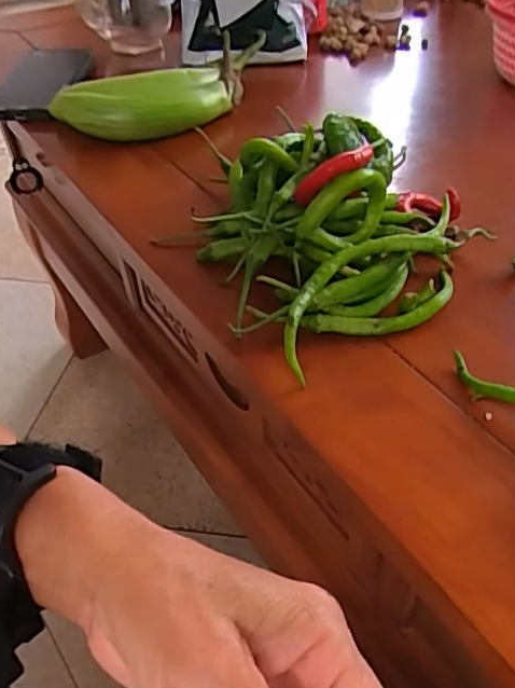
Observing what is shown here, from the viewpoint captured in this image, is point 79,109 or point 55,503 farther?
point 79,109

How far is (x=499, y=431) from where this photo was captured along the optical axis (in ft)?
1.086

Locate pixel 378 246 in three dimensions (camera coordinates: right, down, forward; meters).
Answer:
(0.079, -0.062, 0.400)

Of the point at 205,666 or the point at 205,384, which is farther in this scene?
the point at 205,384

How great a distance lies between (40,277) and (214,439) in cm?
88.2

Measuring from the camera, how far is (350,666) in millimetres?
179

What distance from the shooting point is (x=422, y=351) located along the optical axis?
379 mm

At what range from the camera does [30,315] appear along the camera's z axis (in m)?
1.379

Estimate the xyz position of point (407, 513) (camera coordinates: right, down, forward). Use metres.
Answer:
(0.075, 0.085, 0.290)

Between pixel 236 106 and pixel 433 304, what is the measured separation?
35.9 cm

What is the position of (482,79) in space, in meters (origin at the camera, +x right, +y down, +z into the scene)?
(0.261, -0.302, 0.725)

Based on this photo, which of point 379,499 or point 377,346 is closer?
point 379,499

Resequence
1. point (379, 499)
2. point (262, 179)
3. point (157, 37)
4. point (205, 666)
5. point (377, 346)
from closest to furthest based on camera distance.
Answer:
1. point (205, 666)
2. point (379, 499)
3. point (377, 346)
4. point (262, 179)
5. point (157, 37)

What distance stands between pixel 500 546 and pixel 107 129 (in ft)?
1.629

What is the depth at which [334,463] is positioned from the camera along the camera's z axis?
1.038ft

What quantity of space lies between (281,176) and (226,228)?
63mm

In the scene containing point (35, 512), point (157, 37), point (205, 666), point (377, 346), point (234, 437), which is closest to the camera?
point (205, 666)

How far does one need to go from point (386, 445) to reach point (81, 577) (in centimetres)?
18.0

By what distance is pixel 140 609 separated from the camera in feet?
0.584

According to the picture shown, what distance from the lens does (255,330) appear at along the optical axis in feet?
1.269

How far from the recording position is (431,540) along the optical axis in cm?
27.9

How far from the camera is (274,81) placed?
0.747 meters

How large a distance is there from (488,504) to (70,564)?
20.3cm
